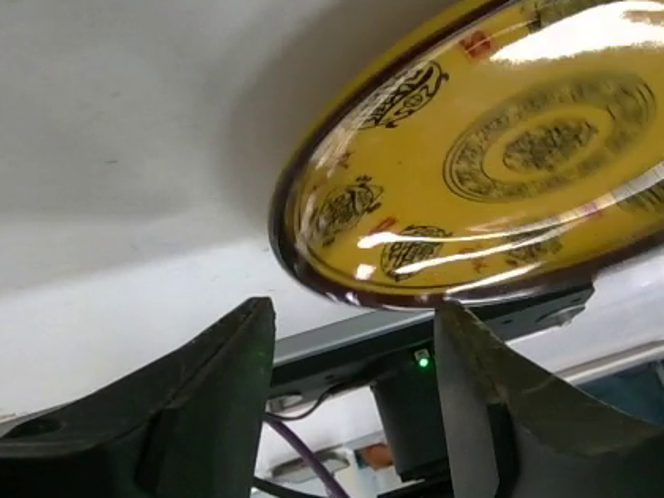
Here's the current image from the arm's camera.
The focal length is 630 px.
In the pointing direction, the distance still to close between the jaws and the amber plate at 576,116 is 2.8 cm.
The left-right offset of the amber plate at 576,116 with respect to the end effector is 5.3 cm to the right.
